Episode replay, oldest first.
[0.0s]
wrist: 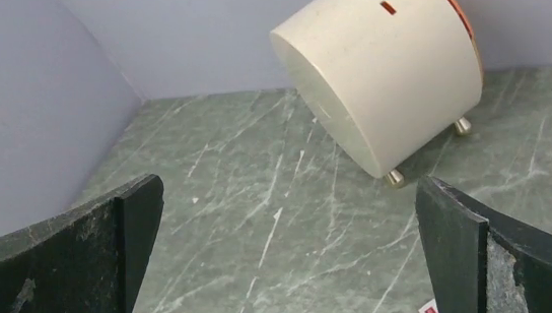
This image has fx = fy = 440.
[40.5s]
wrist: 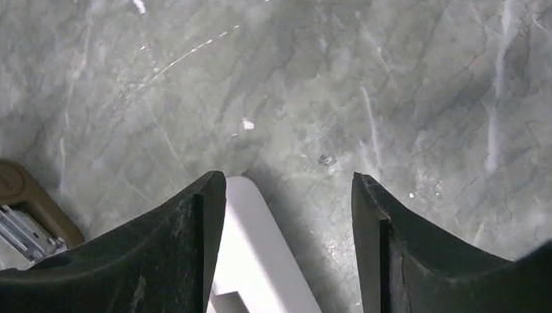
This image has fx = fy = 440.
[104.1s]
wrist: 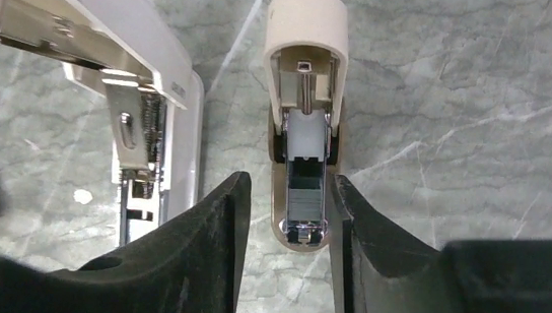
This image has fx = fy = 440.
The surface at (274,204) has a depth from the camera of 7.2 inches.
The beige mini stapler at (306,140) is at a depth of 6.3 inches.
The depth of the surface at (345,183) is 5.2 inches.
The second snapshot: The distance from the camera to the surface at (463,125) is 6.3 inches.
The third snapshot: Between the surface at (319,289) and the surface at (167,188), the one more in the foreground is the surface at (167,188).
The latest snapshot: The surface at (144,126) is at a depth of 5.7 inches.
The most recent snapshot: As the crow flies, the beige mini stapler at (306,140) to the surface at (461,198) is 2.9 inches.
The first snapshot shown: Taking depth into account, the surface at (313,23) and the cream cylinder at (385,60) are 3.8 inches apart.
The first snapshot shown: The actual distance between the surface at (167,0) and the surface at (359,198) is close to 20.1 inches.
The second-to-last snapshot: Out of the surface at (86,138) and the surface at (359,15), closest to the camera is the surface at (359,15).
